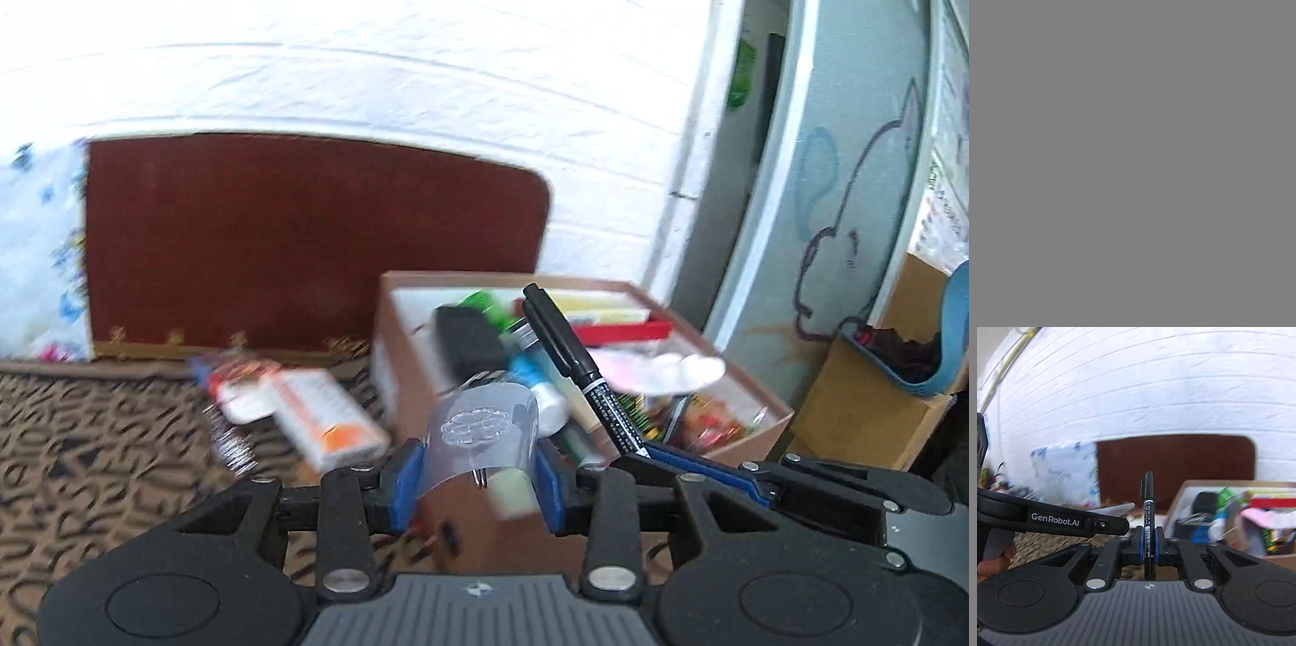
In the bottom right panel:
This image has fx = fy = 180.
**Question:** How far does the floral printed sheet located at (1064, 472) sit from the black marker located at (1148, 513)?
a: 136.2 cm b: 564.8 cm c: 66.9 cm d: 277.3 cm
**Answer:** c

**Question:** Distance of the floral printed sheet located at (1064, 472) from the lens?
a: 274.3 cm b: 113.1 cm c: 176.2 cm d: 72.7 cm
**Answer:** d

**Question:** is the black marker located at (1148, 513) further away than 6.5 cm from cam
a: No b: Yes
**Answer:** b

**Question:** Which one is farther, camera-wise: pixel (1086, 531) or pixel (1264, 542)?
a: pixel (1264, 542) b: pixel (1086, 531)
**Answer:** a

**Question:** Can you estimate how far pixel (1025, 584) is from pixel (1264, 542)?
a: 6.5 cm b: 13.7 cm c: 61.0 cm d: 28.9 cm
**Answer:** d

